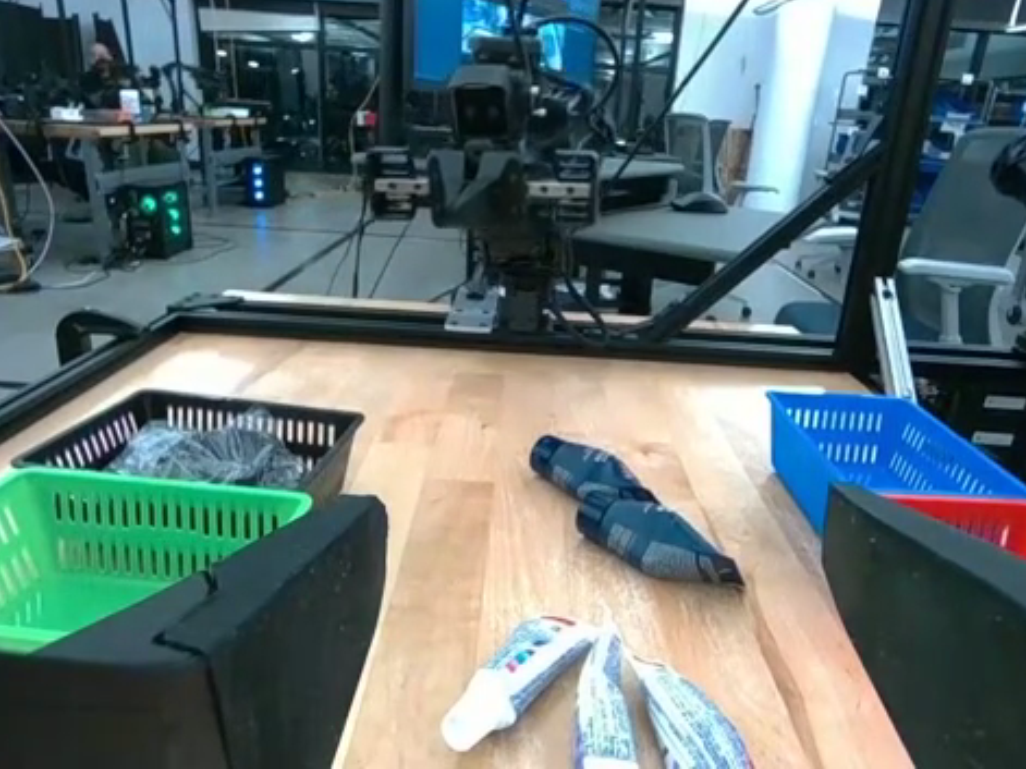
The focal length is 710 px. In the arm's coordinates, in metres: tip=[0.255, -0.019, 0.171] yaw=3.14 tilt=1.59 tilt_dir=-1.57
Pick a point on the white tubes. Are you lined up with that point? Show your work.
White tubes: pixel (584, 693)
Spot straight below the gripper: below the picture
Gap right in the picture ≈ 0.017 m
Gap up in the picture ≈ 0.130 m
Picture right, in the arm's axes = (cos(yaw), sin(yaw)) = (cos(3.14), sin(3.14)) = (-1.000, 0.002)
Picture up, in the arm's axes = (-sin(yaw), cos(yaw)) = (-0.002, -1.000)
Move = gap right × picture right + gap up × picture up = 0.017 × (-1.000, 0.002) + 0.130 × (-0.002, -1.000) = (-0.017, -0.130) m
Goal = tip + move = (0.255, -0.019) + (-0.017, -0.130) = (0.238, -0.149) m
Length of the move = √((-0.017)² + (-0.130)²) = 0.131 m
Lined up (within 0.02 m)? 0.131 ≥ 0.02, so no
